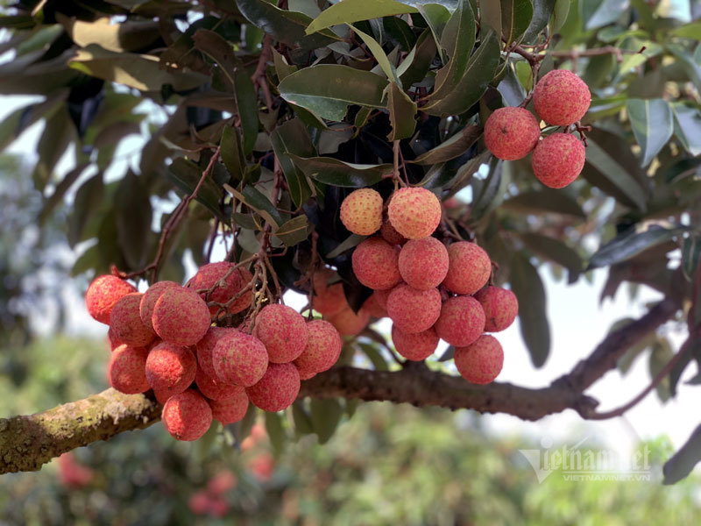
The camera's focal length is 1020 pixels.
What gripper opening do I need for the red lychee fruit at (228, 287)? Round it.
Around 3 cm.

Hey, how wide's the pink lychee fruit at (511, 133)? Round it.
Around 3 cm.

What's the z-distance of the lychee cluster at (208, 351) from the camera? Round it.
Around 56 cm.

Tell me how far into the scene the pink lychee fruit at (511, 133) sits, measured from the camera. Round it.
Around 54 cm.

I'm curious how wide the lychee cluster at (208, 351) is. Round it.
Around 14 cm.

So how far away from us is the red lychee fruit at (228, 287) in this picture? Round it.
Around 58 cm.

